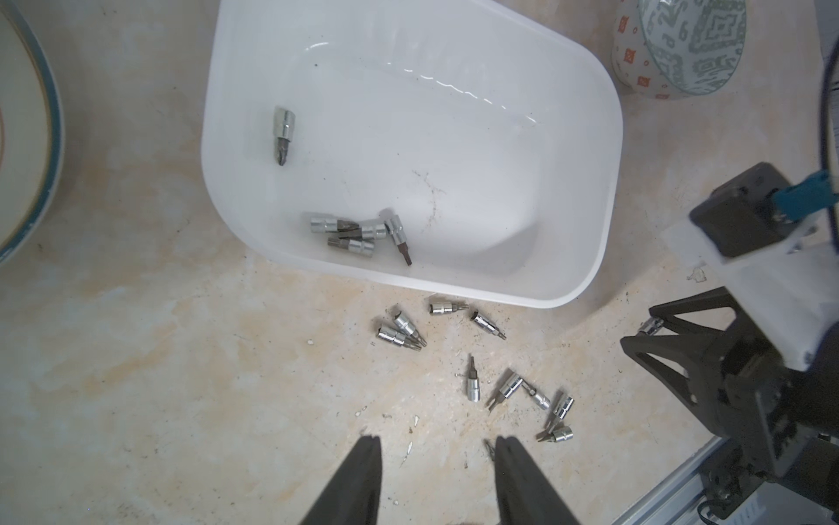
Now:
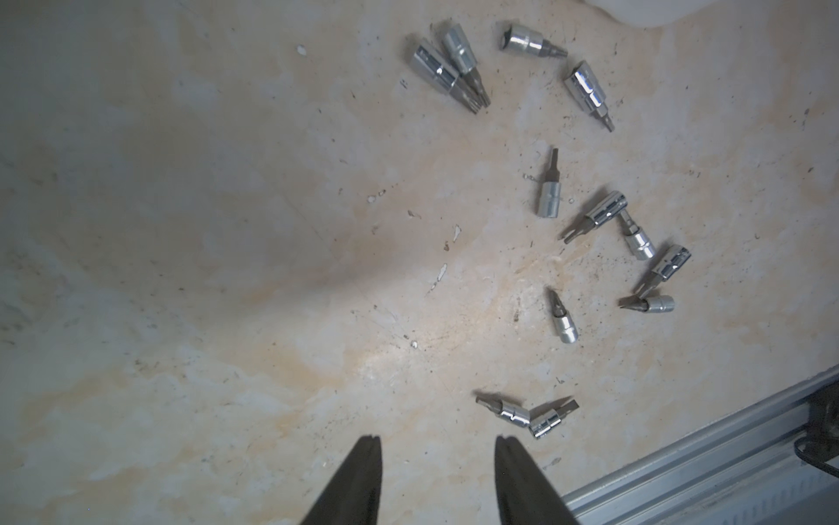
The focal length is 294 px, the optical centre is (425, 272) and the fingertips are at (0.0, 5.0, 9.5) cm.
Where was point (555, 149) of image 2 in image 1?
[471, 356]
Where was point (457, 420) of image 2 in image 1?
out of view
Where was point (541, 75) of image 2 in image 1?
[455, 317]
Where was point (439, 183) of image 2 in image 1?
[401, 393]
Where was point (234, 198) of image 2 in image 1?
[269, 435]
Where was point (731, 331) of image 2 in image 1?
[623, 436]
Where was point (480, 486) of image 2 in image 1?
out of view
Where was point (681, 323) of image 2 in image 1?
[585, 440]
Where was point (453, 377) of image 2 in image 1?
[427, 519]
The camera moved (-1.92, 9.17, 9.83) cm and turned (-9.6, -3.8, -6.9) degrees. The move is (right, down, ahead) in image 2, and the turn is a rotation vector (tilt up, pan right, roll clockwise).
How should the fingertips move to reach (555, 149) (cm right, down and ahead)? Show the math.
In image 1: (471, 356)
Lens distortion: small, but non-square pixels can throw off triangulation
Estimated depth ≈ 15.8 cm
Right of the camera ≈ 7.0 cm
Down from the camera ≈ -6.2 cm
Offset = (right, down, depth) - fingertips = (7.0, -6.2, 15.8) - (0.0, 5.0, 9.5) = (7.0, -11.2, 6.3) cm
Would the fingertips close on that exact spot? no
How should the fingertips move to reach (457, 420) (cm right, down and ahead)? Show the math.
In image 1: out of view, so can't triangulate
Estimated depth ≈ 18.9 cm
Right of the camera ≈ 2.0 cm
Down from the camera ≈ 8.9 cm
Offset = (right, down, depth) - fingertips = (2.0, 8.9, 18.9) - (0.0, 5.0, 9.5) = (2.0, 3.9, 9.4) cm
Would the fingertips close on that exact spot? no
